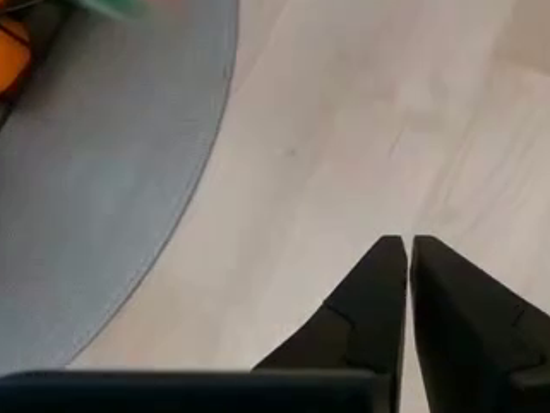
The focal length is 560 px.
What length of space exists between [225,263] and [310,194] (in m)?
0.04

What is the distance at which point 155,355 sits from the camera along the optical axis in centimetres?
23.5

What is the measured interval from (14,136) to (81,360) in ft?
0.38

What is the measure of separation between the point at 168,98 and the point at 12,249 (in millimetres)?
98

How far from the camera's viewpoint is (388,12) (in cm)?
23.1

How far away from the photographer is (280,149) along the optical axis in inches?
9.26

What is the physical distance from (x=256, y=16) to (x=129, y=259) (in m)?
0.12

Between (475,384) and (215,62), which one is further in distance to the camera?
(215,62)

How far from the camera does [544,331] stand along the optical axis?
0.208 feet

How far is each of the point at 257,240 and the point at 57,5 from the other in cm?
16.5

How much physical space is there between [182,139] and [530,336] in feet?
0.68

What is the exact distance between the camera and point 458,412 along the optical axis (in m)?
0.07

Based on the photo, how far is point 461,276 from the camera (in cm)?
8.3

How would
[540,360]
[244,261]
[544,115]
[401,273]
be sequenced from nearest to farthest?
[540,360]
[401,273]
[544,115]
[244,261]

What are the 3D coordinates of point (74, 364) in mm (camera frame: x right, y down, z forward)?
(-82, 65, 247)

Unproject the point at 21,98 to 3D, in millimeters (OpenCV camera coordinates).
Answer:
(-123, -54, 287)

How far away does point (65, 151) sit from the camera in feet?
0.89

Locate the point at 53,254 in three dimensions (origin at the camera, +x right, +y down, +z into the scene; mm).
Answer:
(-96, 21, 261)

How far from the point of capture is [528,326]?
65 mm

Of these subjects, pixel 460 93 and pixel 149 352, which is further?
pixel 149 352

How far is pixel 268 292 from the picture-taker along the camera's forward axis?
224 millimetres

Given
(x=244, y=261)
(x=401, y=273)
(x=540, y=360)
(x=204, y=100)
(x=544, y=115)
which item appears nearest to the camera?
(x=540, y=360)
